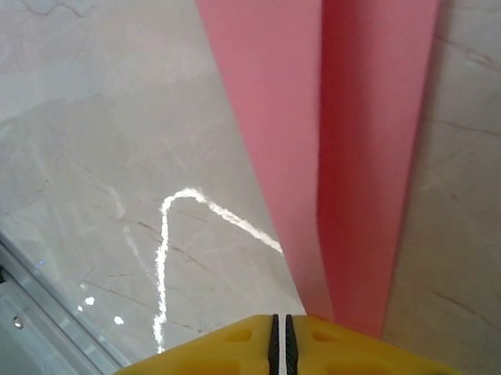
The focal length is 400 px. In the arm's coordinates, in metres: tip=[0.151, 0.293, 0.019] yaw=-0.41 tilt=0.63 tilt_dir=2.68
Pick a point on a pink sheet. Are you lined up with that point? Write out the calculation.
Pink sheet: at (324, 88)
Where the gripper would land if lowered vertically: (305, 310)
Offset right in the image ≈ 0.004 m
Offset up in the image ≈ 0.056 m
Image right, in the arm's axes = (cos(yaw), sin(yaw)) = (cos(-0.41), sin(-0.41)) = (0.917, -0.399)
Image up, in the arm's axes = (-sin(yaw), cos(yaw)) = (0.399, 0.917)
Move = offset right × image right + offset up × image up = 0.004 × (0.917, -0.399) + 0.056 × (0.399, 0.917) = (0.026, 0.050) m
Goal = tip + move = (0.151, 0.293) + (0.026, 0.050) = (0.177, 0.343) m
Length of the move = √(0.026² + 0.050²) = 0.056 m
Lined up (within 0.02 m)? 0.056 ≥ 0.02, so no
